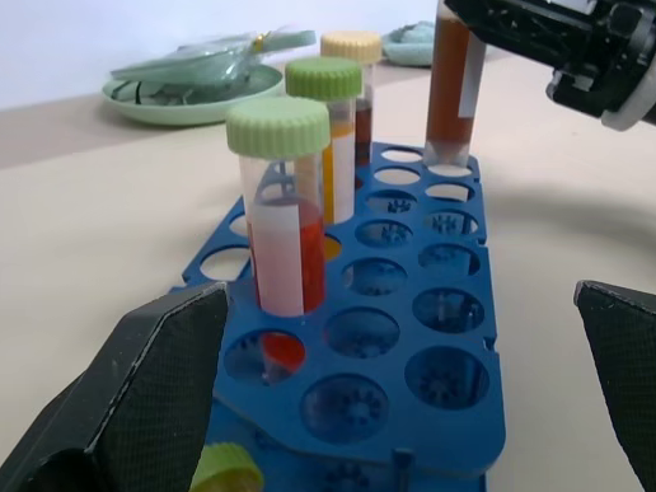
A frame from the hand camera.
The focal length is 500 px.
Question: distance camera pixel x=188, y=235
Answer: 31.8 cm

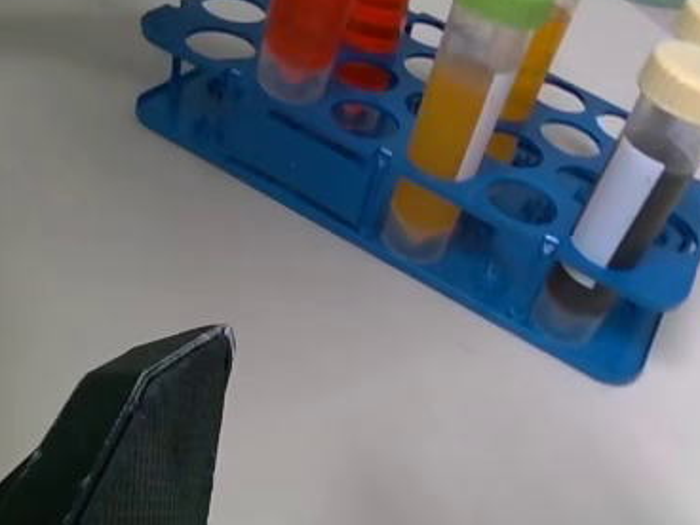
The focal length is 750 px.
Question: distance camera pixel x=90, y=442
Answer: 7.0 cm

